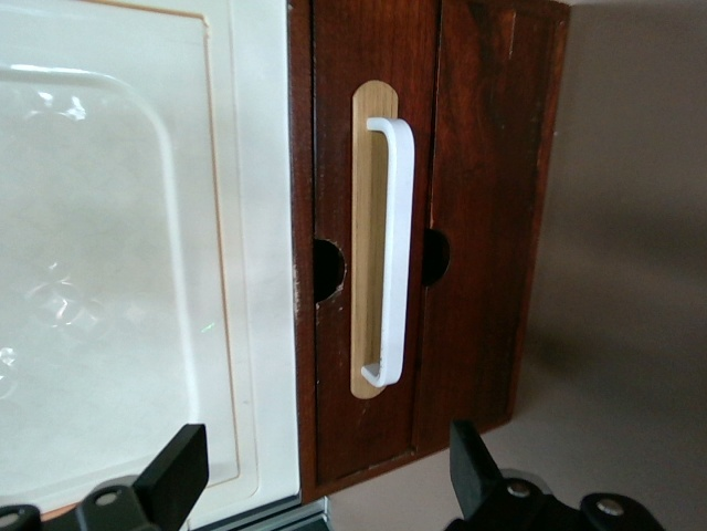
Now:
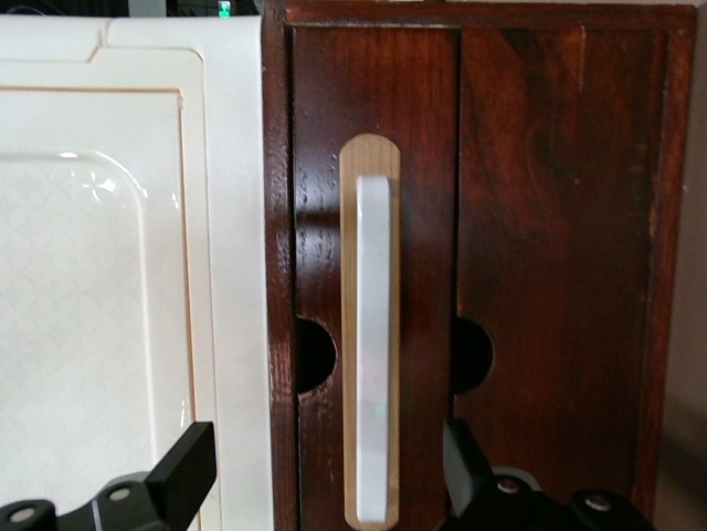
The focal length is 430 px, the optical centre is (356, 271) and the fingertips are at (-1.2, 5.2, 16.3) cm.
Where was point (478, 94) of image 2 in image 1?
[450, 54]
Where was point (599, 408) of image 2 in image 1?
[504, 285]
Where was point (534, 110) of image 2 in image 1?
[483, 70]
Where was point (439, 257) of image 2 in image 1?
[418, 183]
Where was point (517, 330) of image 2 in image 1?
[464, 236]
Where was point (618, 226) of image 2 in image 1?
[522, 159]
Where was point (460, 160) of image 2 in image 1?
[436, 107]
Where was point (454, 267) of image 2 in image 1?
[428, 191]
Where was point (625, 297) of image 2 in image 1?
[522, 208]
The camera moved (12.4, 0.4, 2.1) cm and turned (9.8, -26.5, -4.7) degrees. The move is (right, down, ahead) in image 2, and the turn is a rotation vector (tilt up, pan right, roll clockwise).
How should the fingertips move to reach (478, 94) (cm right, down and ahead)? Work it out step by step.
Same point in image 1: (450, 54)
Lens distortion: small
Corrected for the turn = (450, 54) rotated by (-9.8, 26.5, 4.7) degrees = (703, 118)
Shift in x = 703 − 478 = 225 px
Pixels from centre = 703 − 356 = 347 px
Depth = (focal length × move right − pixels from centre × move ahead) ÷ shift = (430 × 12.4 − 347 × 2.1) ÷ 225 = (5332 − 728.7) ÷ 225 = 4603.3 ÷ 225 = 20.5 cm
Right of the camera = (x − centre x) × depth ÷ focal length = (478 − 356) × 20.5 ÷ 430 = 5.8 cm
Down from the camera = (y − centre y) × depth ÷ focal length = (94 − 271) × 20.5 ÷ 430 = -8.4 cm
From the fingertips = (right, down, depth) − fingertips = (5.8, -8.4, 20.5) − (-1.2, 5.2, 16.3) = (7.0, -13.6, 4.2) cm
Between the fingers? no
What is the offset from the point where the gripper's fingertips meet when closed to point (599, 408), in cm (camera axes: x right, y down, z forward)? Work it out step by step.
Same point in image 1: (504, 285)
Lens distortion: small
Corrected for the turn = (504, 285) rotated by (-9.8, 26.5, 4.7) degrees = (797, 407)
Shift in x = 797 − 599 = 198 px
Pixels from centre = 797 − 356 = 441 px
Depth = (focal length × move right − pixels from centre × move ahead) ÷ shift = (430 × 12.4 − 441 × 2.1) ÷ 198 = (5332 − 926.1) ÷ 198 = 4405.9 ÷ 198 = 22.3 cm
Right of the camera = (x − centre x) × depth ÷ focal length = (599 − 356) × 22.3 ÷ 430 = 12.6 cm
Down from the camera = (y − centre y) × depth ÷ focal length = (408 − 271) × 22.3 ÷ 430 = 7.1 cm
From the fingertips = (right, down, depth) − fingertips = (12.6, 7.1, 22.3) − (-1.2, 5.2, 16.3) = (13.8, 1.9, 6.0) cm
Between the fingers? no
